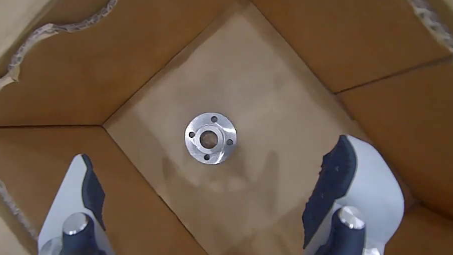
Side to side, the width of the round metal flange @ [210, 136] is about 5.5 centimetres.
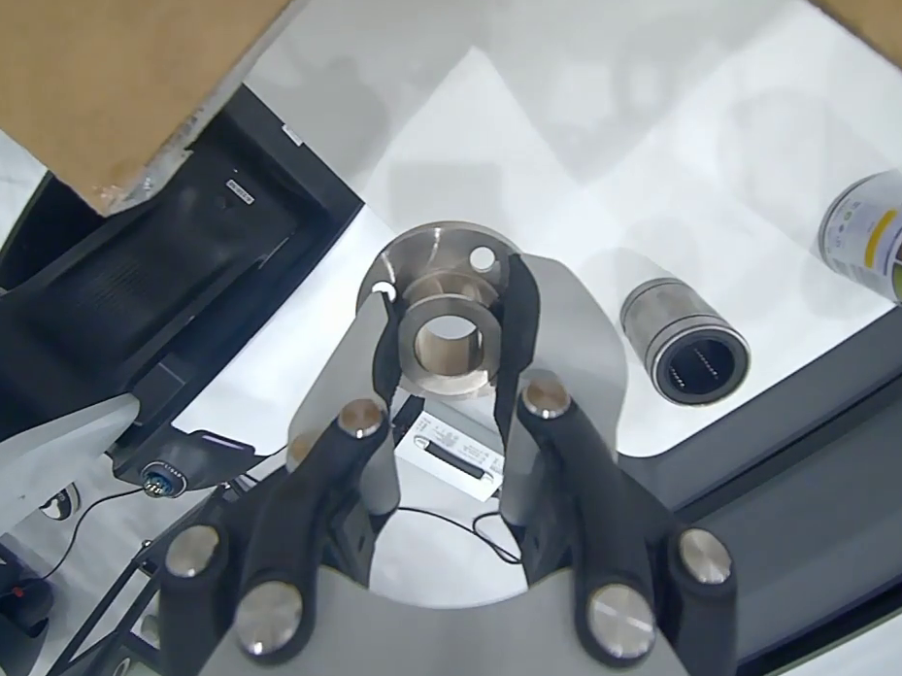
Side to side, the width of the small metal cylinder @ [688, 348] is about 5.0 centimetres.
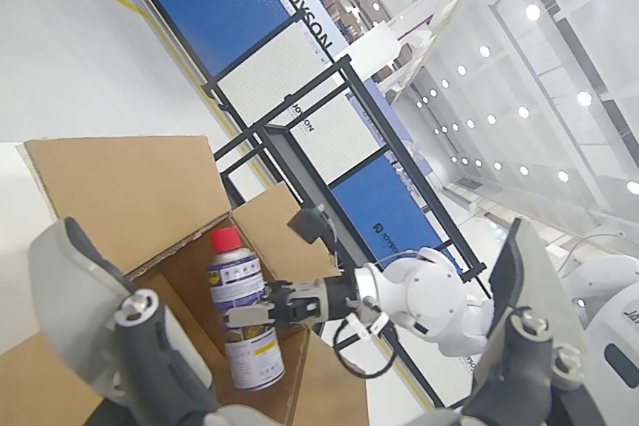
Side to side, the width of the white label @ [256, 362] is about 5.8 centimetres.
